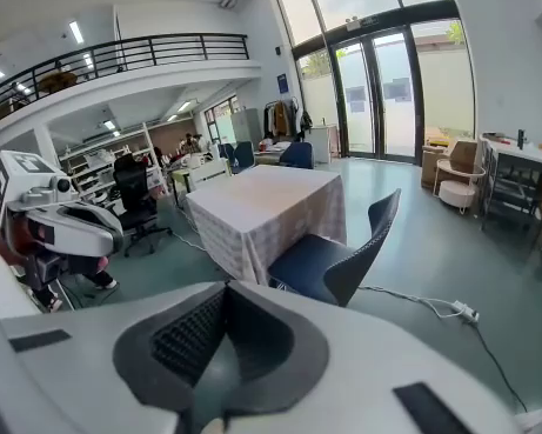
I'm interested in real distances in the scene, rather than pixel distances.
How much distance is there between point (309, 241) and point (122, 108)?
5.96 metres

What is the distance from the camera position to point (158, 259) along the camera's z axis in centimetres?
169.2

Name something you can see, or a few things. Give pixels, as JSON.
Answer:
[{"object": "chair", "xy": [333, 258]}]

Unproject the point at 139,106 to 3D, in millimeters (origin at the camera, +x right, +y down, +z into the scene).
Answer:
(-3833, -3321, 3755)

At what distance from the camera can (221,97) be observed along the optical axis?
5.32m

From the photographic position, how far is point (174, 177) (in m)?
2.11

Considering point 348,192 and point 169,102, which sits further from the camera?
point 169,102

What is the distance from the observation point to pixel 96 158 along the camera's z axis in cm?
236.2

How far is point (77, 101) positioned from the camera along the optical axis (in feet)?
5.17

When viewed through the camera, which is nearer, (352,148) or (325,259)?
(325,259)

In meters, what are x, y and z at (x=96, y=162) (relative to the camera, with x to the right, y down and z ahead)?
(-3.439, -1.031, 2.385)

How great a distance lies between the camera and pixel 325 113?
3.85 metres

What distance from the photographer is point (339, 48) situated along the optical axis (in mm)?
2807

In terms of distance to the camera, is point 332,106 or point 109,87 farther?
point 332,106

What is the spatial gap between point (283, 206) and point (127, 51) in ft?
15.24

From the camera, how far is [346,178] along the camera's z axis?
9.874 ft

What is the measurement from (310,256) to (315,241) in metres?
0.11

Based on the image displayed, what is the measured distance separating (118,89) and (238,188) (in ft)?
11.64
